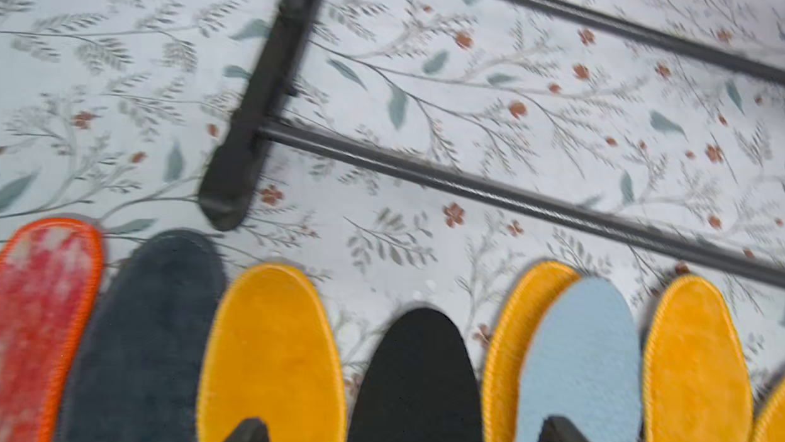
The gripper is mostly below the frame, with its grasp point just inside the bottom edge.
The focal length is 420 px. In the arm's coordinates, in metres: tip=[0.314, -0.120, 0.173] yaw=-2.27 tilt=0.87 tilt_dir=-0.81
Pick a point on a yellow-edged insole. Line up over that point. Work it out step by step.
Yellow-edged insole: at (546, 281)
Where the gripper would land: (379, 410)
Offset right in the image ~ 0.111 m
Offset up in the image ~ 0.073 m
Image right, in the arm's axes = (cos(yaw), sin(yaw)) = (cos(-2.27), sin(-2.27)) = (-0.644, -0.765)
Image up, in the arm's axes = (-sin(yaw), cos(yaw)) = (0.765, -0.644)
Move = offset right * image right + offset up * image up = 0.111 * (-0.644, -0.765) + 0.073 * (0.765, -0.644) = (-0.016, -0.132) m
Target = tip + move = (0.314, -0.120) + (-0.016, -0.132) = (0.298, -0.252) m
Length of the move = sqrt((-0.016)**2 + (-0.132)**2) = 0.133 m
Lined up before the move (within 0.02 m)? 0.133 >= 0.02, so no
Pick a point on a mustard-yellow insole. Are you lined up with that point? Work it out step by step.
Mustard-yellow insole: at (269, 375)
Where the gripper would land: (379, 410)
Offset right in the image ~ -0.063 m
Offset up in the image ~ 0.018 m
Image right, in the arm's axes = (cos(yaw), sin(yaw)) = (cos(-2.27), sin(-2.27)) = (-0.644, -0.765)
Image up, in the arm's axes = (-sin(yaw), cos(yaw)) = (0.765, -0.644)
Move = offset right * image right + offset up * image up = -0.063 * (-0.644, -0.765) + 0.018 * (0.765, -0.644) = (0.054, 0.037) m
Target = tip + move = (0.314, -0.120) + (0.054, 0.037) = (0.368, -0.083) m
Length of the move = sqrt(0.054**2 + 0.037**2) = 0.065 m
Lined up (within 0.02 m)? 0.065 >= 0.02, so no
